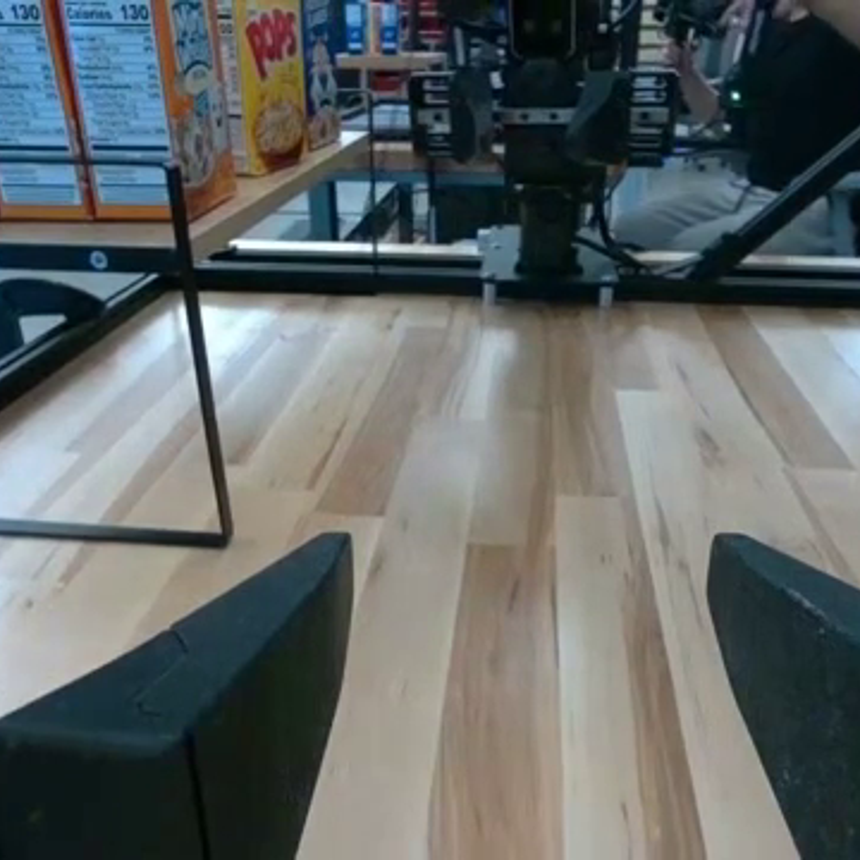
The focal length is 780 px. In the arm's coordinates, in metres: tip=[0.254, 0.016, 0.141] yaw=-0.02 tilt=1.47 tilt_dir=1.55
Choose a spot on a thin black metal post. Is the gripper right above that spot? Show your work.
Thin black metal post: pixel (170, 170)
Going straight down, the gripper lands: below the image
Error right in the image ≈ -0.129 m
Error up in the image ≈ 0.228 m
Image right, in the arm's axes = (cos(yaw), sin(yaw)) = (cos(-0.02), sin(-0.02)) = (1.000, -0.020)
Image up, in the arm's axes = (-sin(yaw), cos(yaw)) = (0.020, 1.000)
Move = error right × image right + error up × image up = -0.129 × (1.000, -0.020) + 0.228 × (0.020, 1.000) = (-0.124, 0.231) m
Target = tip + move = (0.254, 0.016) + (-0.124, 0.231) = (0.130, 0.247) m
Distance to move = √((-0.124)² + 0.231²) = 0.262 m
Lined up (within 0.02 m)? 0.262 ≥ 0.02, so no
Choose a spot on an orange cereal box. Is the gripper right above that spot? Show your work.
Orange cereal box: pixel (32, 127)
Going straight down, the gripper lands: below the image
Error right in the image ≈ -0.198 m
Error up in the image ≈ 0.263 m
Image right, in the arm's axes = (cos(yaw), sin(yaw)) = (cos(-0.02), sin(-0.02)) = (1.000, -0.020)
Image up, in the arm's axes = (-sin(yaw), cos(yaw)) = (0.020, 1.000)
Move = error right × image right + error up × image up = -0.198 × (1.000, -0.020) + 0.263 × (0.020, 1.000) = (-0.193, 0.267) m
Target = tip + move = (0.254, 0.016) + (-0.193, 0.267) = (0.061, 0.283) m
Distance to move = √((-0.193)² + 0.267²) = 0.329 m
Lined up (within 0.02 m)? 0.329 ≥ 0.02, so no
